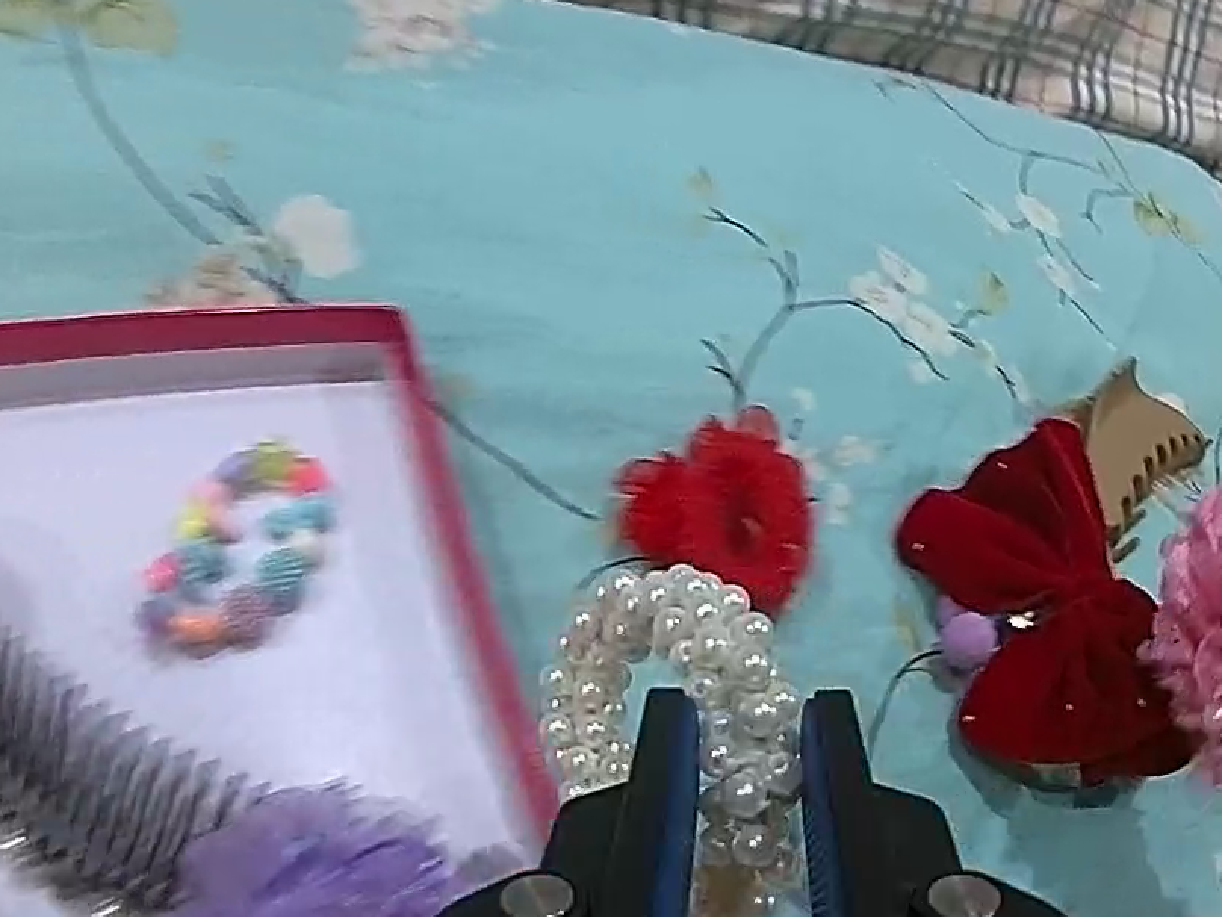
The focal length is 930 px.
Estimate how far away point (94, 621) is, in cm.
19.0
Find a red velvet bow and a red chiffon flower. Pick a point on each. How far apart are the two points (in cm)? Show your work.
Red velvet bow: at (1012, 542), depth ~ 29.3 cm
Red chiffon flower: at (726, 507), depth ~ 27.1 cm
Gap in the image plane ~ 9.3 cm
Depth gap = 29.3 - 27.1 = 2.2 cm
Distance = sqrt(gap in the image plane**2 + depth gap**2) = sqrt(9.3**2 + 2.2**2) = 9.6 cm
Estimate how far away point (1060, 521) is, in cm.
30.1
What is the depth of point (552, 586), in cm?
26.3
